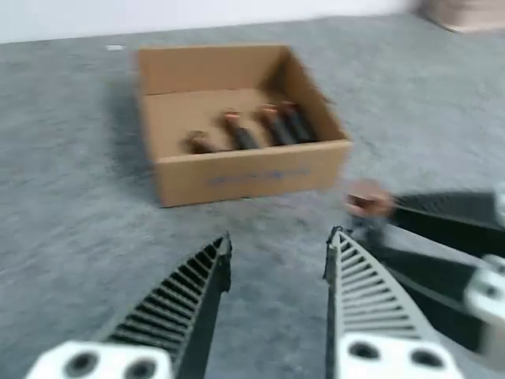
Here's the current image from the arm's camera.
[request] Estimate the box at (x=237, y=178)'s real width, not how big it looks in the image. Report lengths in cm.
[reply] 15.8 cm or so.
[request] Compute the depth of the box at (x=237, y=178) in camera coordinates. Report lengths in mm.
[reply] 273 mm or so.
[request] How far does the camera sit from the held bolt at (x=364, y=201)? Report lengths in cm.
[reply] It's 15.7 cm away.
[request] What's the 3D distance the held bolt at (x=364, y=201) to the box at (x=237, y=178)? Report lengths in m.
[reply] Somewhere around 0.131 m.
